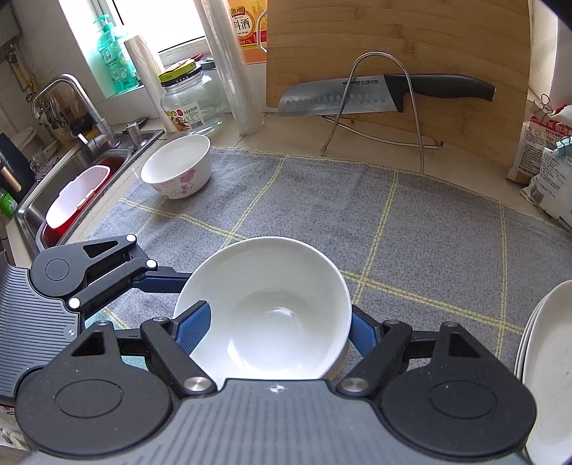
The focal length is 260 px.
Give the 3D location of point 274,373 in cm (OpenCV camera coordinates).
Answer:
(-0.2, 7.5, 14.3)

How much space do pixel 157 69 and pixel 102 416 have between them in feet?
1.900

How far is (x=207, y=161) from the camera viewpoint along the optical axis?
1.105 feet

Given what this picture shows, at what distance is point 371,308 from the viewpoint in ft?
0.713

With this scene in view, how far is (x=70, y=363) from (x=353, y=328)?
115 millimetres

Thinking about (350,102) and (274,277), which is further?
(350,102)

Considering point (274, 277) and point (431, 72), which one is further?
point (431, 72)

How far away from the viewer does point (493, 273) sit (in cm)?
20.0

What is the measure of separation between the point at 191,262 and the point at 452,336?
26.9 cm

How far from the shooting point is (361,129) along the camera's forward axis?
0.373m

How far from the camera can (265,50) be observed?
32.1 cm

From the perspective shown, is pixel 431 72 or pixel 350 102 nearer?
pixel 431 72

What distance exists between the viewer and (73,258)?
0.137 meters

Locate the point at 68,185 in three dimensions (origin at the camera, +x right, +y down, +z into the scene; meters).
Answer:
(-0.566, -0.161, 0.546)

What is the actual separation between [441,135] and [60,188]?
1.144 m

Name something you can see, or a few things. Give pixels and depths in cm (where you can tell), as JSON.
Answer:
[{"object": "grey checked mat", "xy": [411, 228], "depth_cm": 25.3}, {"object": "floral bowl", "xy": [177, 166], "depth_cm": 38.5}, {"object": "sink", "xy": [71, 179]}, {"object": "plain white bowl", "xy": [264, 311], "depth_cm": 16.6}, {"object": "glass jar", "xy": [192, 103]}]

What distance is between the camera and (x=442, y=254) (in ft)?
0.749

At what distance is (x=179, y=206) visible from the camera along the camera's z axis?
0.352m
